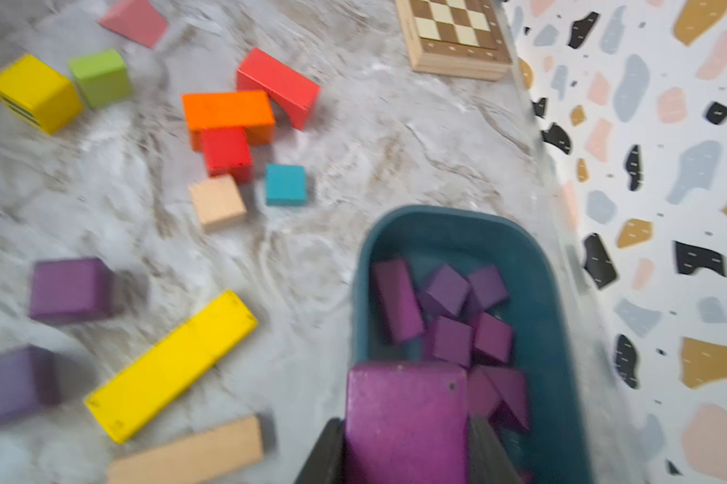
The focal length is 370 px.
- How wide does the hand have to open to take the long yellow bar @ (x=145, y=387) (inches)?
- 1.2 inches
- Give the depth of the cube @ (x=0, y=387) relative to the camera. Give it in inches.
- 7.1 inches
- Check which of the long yellow bar @ (x=145, y=387) and the pink block @ (x=133, y=19) is farther from the camera.
- The pink block
